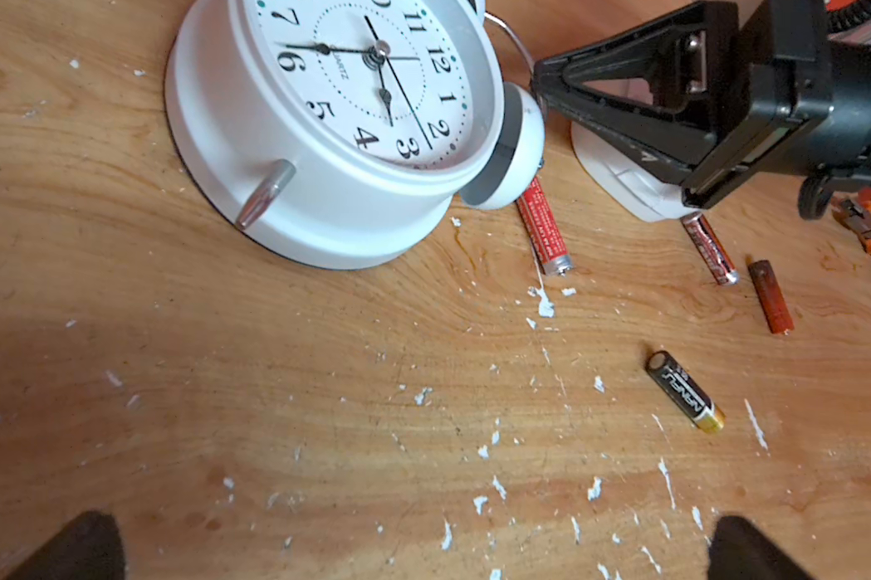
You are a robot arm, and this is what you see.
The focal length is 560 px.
sideways + vertical offset from gripper axis to the white alarm at x=339, y=94
Give it in centimetres. Roughly is fine. Just the number. Count right and down as positive. -3, -4
What is the remaining forward travel for the fingers to reach the red battery at x=555, y=260? Give it in centimetres. Roughly is fine. Just the number. 17
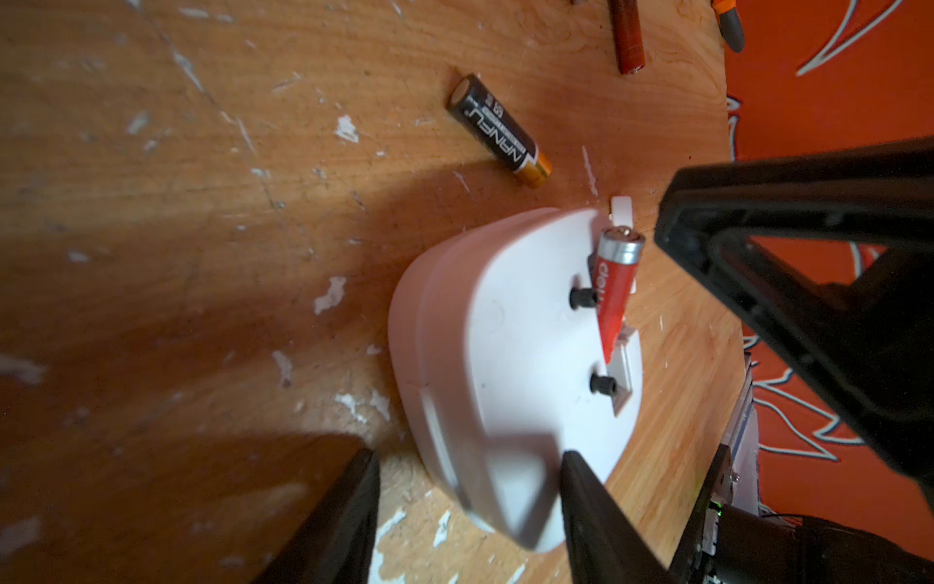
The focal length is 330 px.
sideways + vertical offset from gripper axis to the red battery at x=620, y=244
Give it in centimetres. Roughly is fine. Just the number. Positive means right and down. 5, -5
What is the remaining forward travel for the fingers to reach the black-and-gold AA battery at x=478, y=110? Give it in centimetres. Roughly is fine. Just the number. 6
